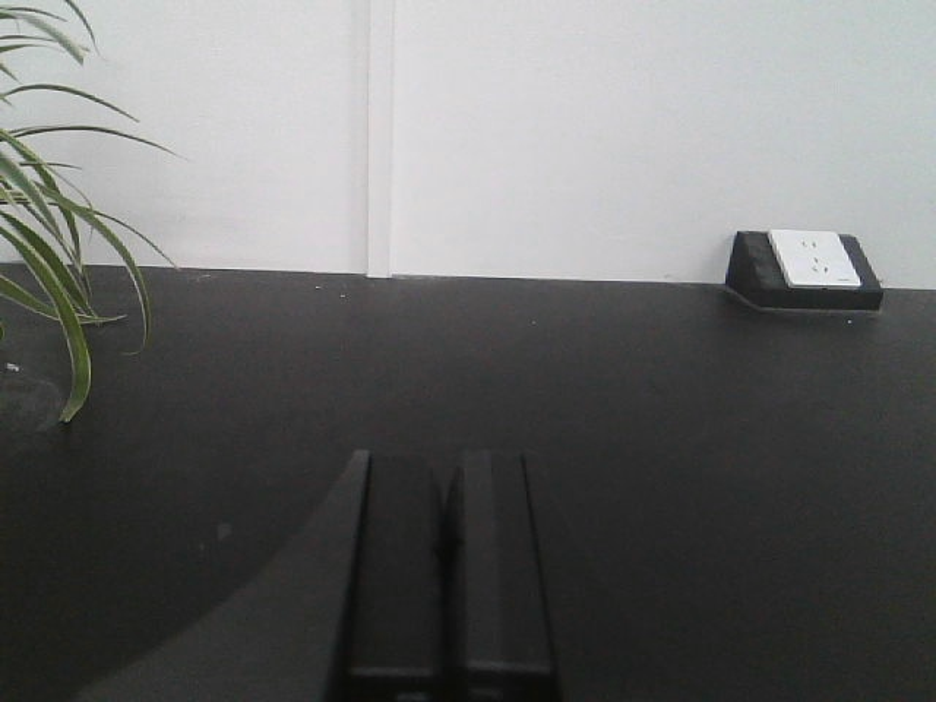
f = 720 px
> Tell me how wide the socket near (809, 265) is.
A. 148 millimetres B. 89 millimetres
B
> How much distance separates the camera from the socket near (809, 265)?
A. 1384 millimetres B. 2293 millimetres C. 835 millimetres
C
